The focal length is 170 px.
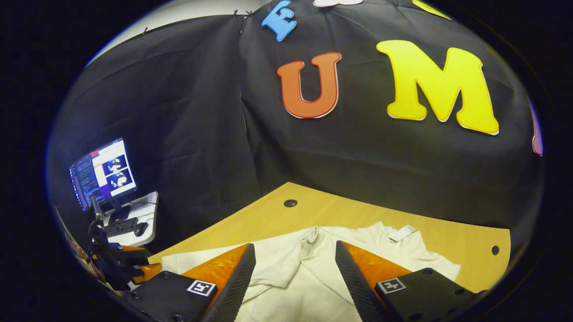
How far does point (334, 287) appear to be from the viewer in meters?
0.24

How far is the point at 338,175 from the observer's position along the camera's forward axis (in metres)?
0.62

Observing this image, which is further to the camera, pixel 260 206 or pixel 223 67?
pixel 223 67

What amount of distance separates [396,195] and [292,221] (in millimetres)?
385

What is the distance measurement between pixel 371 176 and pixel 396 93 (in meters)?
0.32

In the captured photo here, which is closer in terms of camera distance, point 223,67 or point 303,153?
point 303,153

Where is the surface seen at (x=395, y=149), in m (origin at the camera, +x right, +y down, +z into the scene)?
(0.327, -0.046, 0.423)

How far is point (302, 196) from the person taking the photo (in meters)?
0.72

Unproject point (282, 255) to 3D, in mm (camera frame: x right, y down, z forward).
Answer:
(-14, 277, 369)

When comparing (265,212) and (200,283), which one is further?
(265,212)

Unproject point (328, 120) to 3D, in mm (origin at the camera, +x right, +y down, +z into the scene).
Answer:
(147, -169, 569)

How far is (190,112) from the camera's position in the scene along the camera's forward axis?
32.32 inches

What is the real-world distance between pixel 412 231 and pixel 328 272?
305mm

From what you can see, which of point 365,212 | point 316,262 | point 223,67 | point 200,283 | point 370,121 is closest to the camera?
point 200,283

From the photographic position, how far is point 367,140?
48.5cm

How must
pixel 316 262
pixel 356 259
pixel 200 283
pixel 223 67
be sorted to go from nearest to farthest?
pixel 200 283, pixel 356 259, pixel 316 262, pixel 223 67

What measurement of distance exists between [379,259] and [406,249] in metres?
0.37

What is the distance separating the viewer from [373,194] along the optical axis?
531 millimetres

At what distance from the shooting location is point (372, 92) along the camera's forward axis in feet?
1.35

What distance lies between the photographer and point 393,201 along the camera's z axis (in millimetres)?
479

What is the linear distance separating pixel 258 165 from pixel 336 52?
805 mm

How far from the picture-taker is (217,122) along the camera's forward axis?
895 mm
